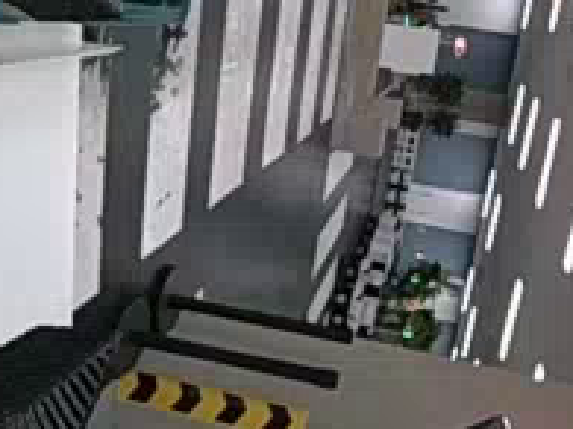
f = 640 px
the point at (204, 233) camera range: 340cm
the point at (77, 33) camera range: 59cm
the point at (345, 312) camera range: 943cm
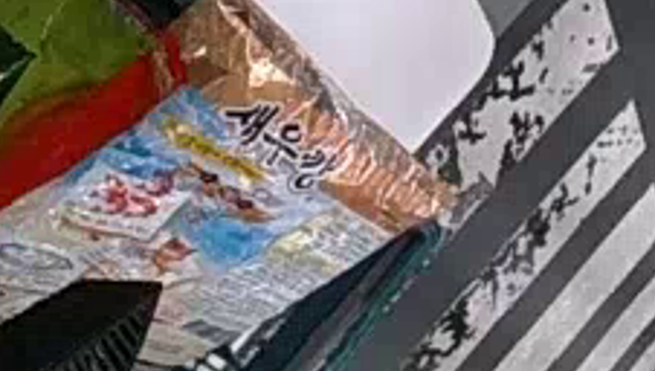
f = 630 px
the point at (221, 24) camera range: 19cm
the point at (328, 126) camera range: 23cm
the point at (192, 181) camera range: 23cm
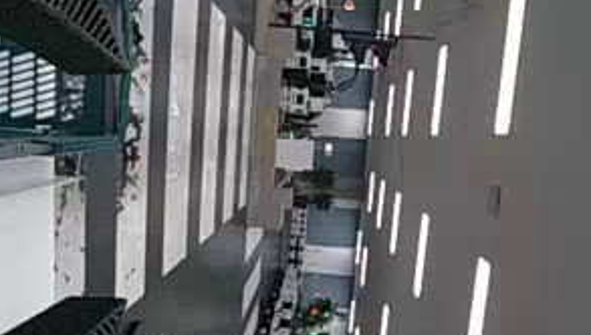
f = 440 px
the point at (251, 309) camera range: 788cm
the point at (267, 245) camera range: 978cm
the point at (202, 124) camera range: 394cm
